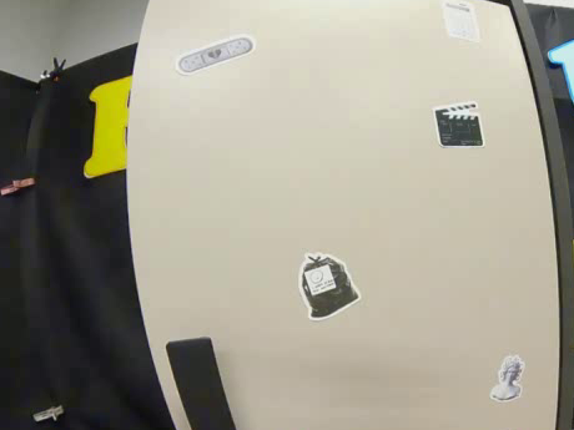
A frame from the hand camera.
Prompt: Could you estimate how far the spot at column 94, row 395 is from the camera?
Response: Approximately 88.5 cm.

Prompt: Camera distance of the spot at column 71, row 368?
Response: The depth is 89.8 cm.

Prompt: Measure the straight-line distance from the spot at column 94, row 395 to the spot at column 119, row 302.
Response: About 29.8 cm apart.

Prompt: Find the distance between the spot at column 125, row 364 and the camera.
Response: That's 89.1 cm.

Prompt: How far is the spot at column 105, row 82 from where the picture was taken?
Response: It's about 104.4 cm away.

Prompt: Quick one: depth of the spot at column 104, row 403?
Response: Its depth is about 88.1 cm.

